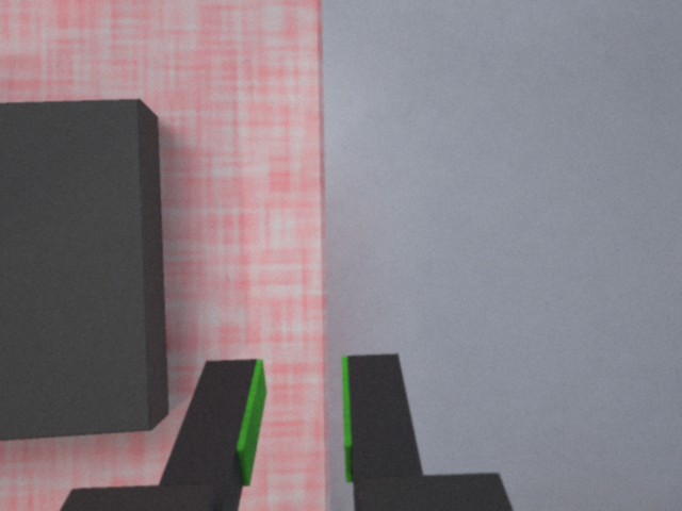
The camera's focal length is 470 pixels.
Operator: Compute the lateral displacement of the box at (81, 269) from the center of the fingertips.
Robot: left 75 mm
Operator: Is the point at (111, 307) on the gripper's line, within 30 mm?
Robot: no
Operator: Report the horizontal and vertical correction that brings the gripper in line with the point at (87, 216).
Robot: left 73 mm, up 21 mm
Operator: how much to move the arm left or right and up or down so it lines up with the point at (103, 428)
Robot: left 68 mm, down 40 mm
